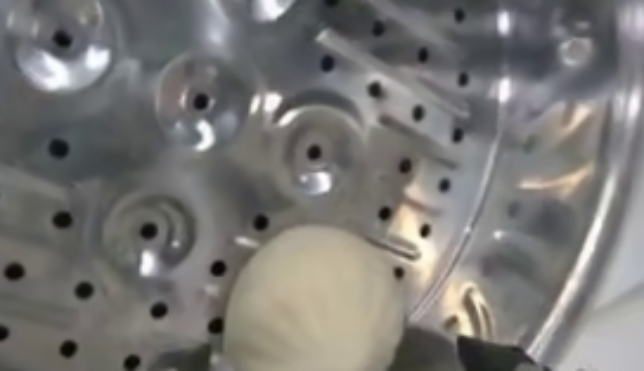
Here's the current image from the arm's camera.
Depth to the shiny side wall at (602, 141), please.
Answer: The camera is 241 millimetres from the shiny side wall at (602, 141).
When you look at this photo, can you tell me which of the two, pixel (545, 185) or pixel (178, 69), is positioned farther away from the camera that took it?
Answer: Probably pixel (545, 185).
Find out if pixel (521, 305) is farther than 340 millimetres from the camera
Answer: no
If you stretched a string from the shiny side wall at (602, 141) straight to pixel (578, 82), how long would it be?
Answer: I'd say 26 millimetres.
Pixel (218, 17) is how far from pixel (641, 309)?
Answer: About 530 millimetres, straight-line.
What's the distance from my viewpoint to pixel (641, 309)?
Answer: It's 582 millimetres away.
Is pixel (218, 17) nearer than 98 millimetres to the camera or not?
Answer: no
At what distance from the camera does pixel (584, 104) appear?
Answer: Close to 247 millimetres.
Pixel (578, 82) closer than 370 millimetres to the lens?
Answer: yes
